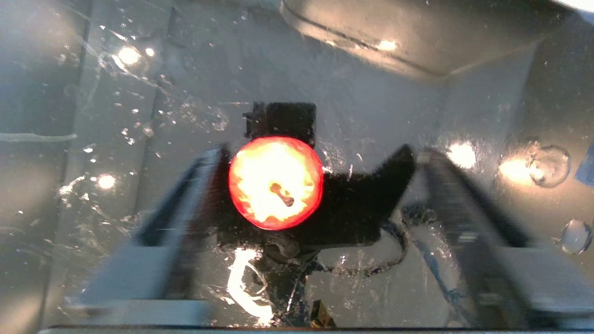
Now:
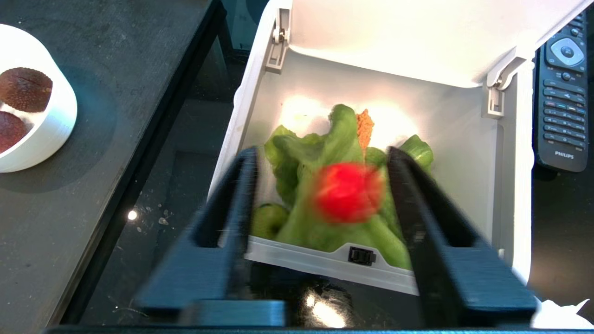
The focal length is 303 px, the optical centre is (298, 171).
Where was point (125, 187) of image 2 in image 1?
out of view
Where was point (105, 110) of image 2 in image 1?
out of view
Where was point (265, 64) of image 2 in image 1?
out of view
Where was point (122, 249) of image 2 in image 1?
out of view
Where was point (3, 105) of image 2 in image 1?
out of view
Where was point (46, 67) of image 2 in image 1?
out of view
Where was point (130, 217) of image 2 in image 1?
out of view
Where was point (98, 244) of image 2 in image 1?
out of view
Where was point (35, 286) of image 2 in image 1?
out of view
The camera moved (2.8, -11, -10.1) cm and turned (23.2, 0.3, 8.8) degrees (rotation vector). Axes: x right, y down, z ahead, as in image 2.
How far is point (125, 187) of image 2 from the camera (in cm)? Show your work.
Same point in image 1: out of view, so can't triangulate
Depth ~ 25.5 cm
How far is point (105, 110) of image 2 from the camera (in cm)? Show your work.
Same point in image 1: out of view, so can't triangulate
Depth ~ 26.9 cm
